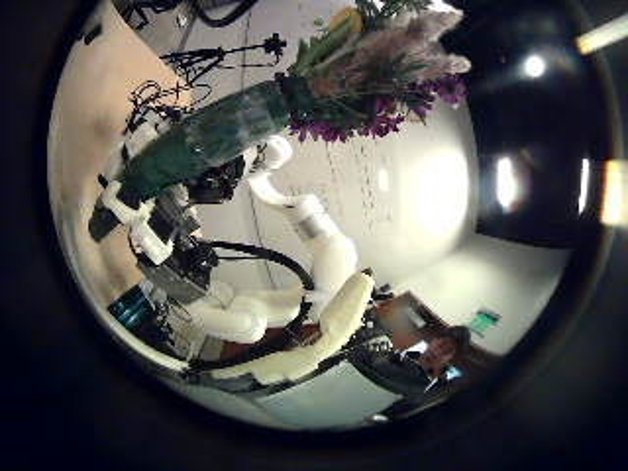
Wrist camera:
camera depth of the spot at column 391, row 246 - 1107 mm
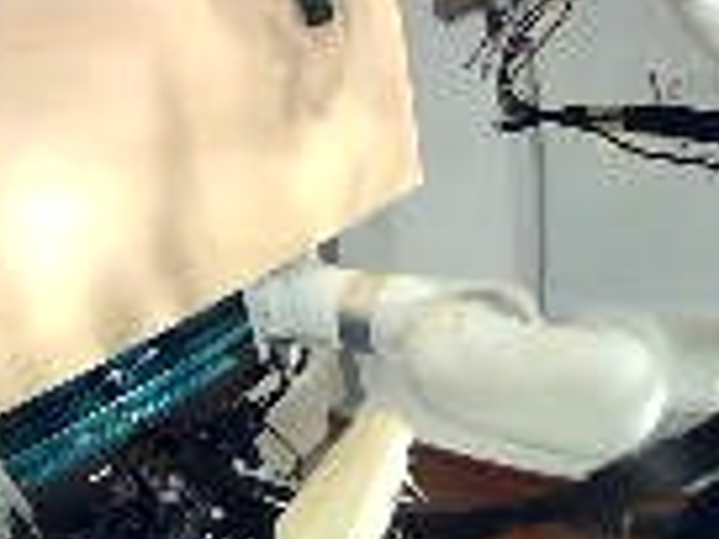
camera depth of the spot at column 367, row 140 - 612 mm
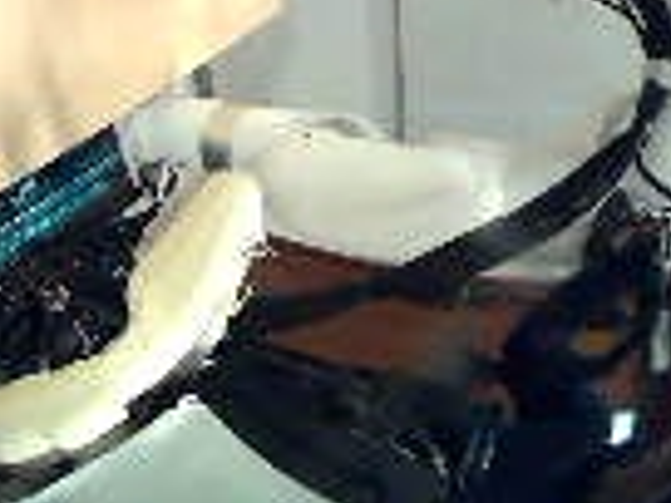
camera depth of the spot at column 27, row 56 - 247 mm
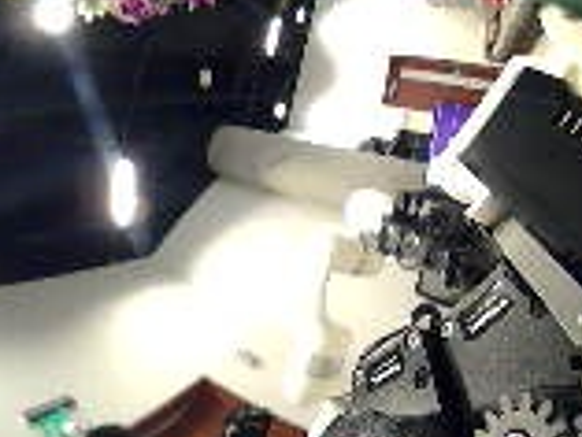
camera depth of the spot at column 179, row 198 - 3197 mm
